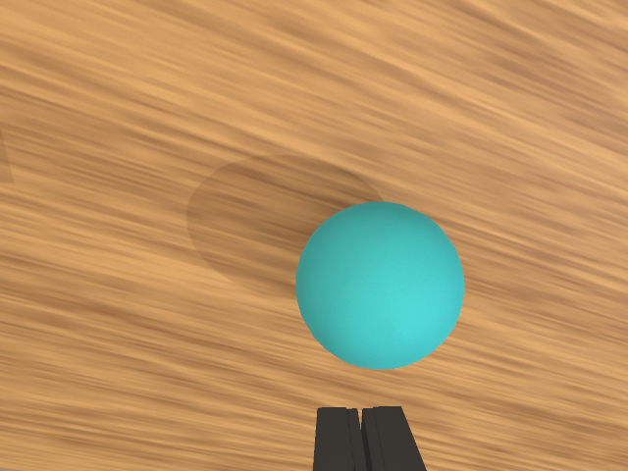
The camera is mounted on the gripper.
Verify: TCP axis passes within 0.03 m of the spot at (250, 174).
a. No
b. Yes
a
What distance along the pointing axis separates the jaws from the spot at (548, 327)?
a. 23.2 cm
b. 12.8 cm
b
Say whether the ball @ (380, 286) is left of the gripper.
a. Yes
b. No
b
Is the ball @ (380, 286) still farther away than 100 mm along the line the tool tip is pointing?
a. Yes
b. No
b
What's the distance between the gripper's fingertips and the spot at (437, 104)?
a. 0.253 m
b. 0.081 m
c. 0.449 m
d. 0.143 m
d
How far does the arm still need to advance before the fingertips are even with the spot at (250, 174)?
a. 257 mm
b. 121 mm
b
